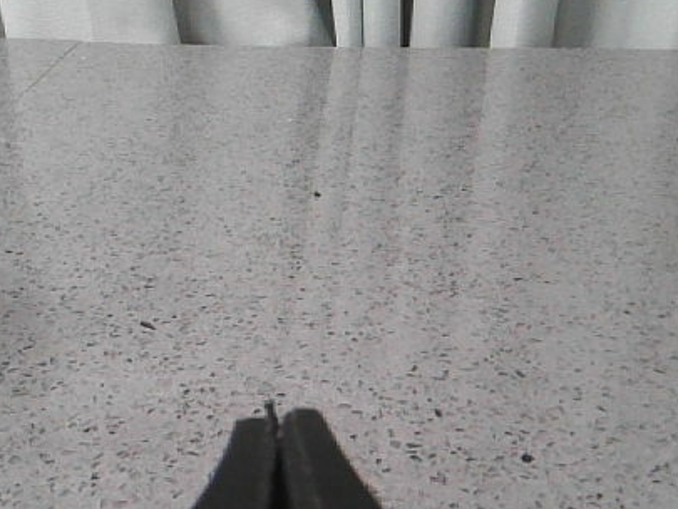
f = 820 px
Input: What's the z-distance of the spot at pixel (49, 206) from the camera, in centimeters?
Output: 34.8 cm.
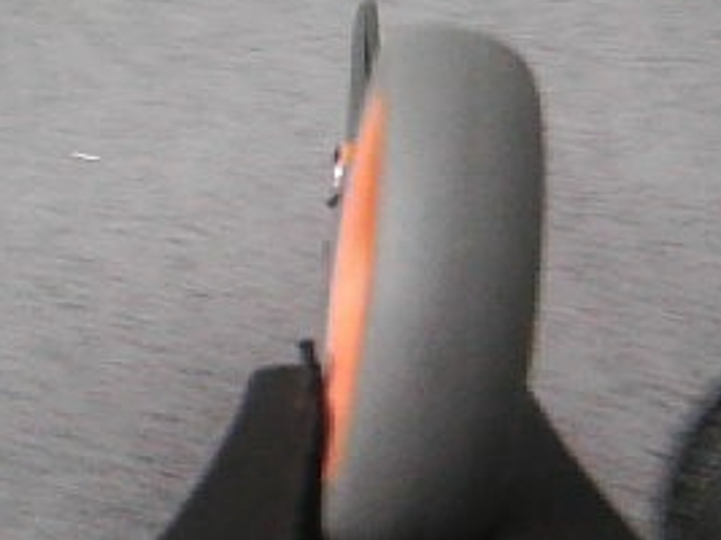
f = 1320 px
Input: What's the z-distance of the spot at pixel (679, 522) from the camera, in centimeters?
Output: 27.1 cm.
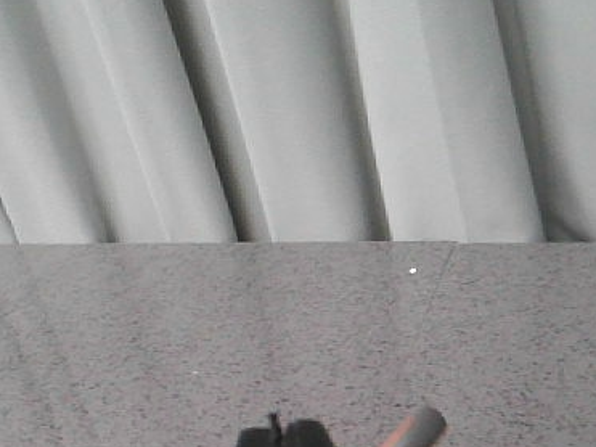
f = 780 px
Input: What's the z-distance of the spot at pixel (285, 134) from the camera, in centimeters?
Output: 68.6 cm.
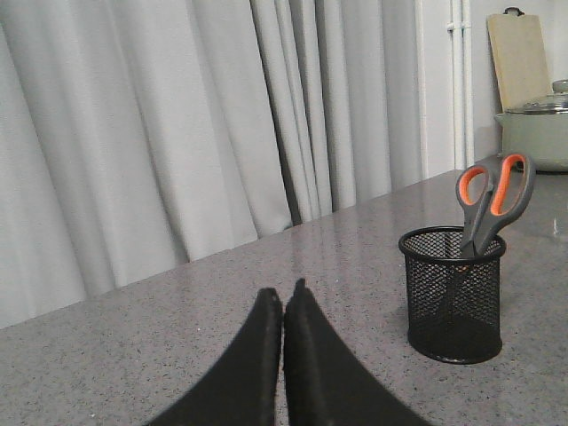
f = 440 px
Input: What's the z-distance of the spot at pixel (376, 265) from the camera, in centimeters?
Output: 59.5 cm.
